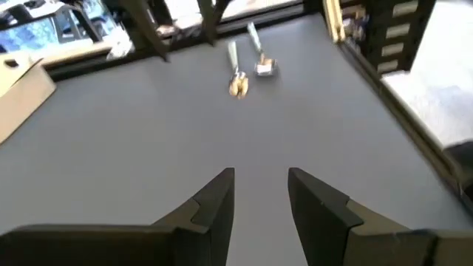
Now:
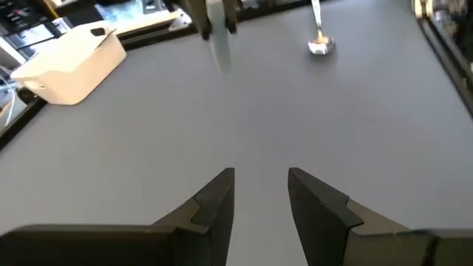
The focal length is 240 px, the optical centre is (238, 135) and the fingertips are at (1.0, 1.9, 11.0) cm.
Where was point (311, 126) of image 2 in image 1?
[272, 137]
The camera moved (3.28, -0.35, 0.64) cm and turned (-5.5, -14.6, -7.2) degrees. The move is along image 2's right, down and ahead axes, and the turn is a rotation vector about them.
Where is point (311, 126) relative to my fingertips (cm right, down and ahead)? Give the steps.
In image 1: (272, 137)
Lens distortion: small
Corrected for the turn = (272, 137) rotated by (5.5, 14.6, 7.2) degrees = (339, 122)
Disparity in x = 339 − 311 = 28 px
Pixels from centre = 339 − 238 = 101 px
Depth = (focal length × move right − pixels from centre × move ahead) ÷ disparity = (240 × 3.28 − 101 × 0.64) ÷ 28 = (787.2 − 64.64) ÷ 28 = 722.56 ÷ 28 = 25.8 cm
Right of the camera = (x − centre x) × depth ÷ focal length = (311 − 238) × 25.8 ÷ 240 = 7.8 cm
Down from the camera = (y − centre y) × depth ÷ focal length = (126 − 135) × 25.8 ÷ 240 = -1.0 cm
From the fingertips = (right, down, depth) − fingertips = (7.8, -1.0, 25.8) − (1.0, 1.9, 11.0) = (6.8, -2.9, 14.8) cm
If I closed now, would that point be between the fingertips? no
